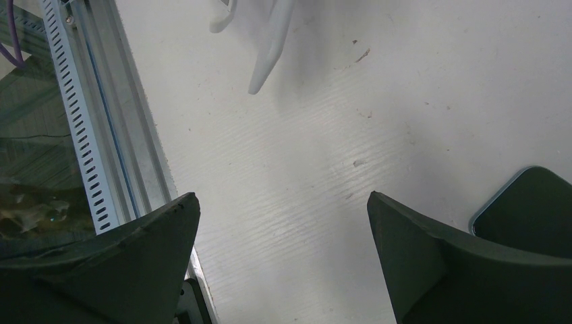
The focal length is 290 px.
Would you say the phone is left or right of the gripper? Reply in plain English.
Looks like right.
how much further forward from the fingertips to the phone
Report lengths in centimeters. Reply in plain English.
The phone is 2.5cm ahead.
